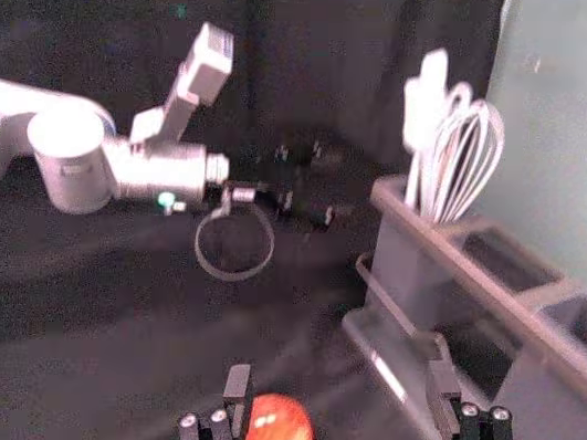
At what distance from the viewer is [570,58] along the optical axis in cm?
72.7

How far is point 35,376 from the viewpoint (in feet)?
1.21

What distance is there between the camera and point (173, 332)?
420mm

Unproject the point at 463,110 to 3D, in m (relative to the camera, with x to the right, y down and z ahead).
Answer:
(0.115, -0.074, 0.289)

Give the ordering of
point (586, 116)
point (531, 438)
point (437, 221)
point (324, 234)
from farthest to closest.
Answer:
point (586, 116), point (324, 234), point (437, 221), point (531, 438)

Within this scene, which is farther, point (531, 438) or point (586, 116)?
point (586, 116)

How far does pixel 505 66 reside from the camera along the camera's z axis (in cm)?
84.5

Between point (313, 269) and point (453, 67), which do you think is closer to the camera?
point (313, 269)

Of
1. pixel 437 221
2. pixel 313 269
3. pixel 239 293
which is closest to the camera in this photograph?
pixel 437 221

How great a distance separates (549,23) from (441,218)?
65.4 centimetres

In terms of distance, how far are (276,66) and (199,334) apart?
59.2 cm

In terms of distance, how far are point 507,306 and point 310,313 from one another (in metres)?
0.24

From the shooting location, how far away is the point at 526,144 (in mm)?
832

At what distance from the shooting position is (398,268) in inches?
13.80

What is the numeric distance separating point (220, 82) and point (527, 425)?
30.8 centimetres

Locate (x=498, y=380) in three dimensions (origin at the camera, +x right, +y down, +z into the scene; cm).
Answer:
(18.6, 14.6, 38.8)

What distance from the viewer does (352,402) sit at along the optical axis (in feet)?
1.21

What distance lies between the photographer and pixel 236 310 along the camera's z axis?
0.45 meters

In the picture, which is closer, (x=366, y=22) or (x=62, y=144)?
(x=62, y=144)

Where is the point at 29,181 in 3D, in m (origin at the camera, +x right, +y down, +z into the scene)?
(-0.384, -0.056, 0.644)

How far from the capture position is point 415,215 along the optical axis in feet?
1.04

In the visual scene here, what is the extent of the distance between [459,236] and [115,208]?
46.2 cm

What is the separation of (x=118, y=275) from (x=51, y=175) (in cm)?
13.8
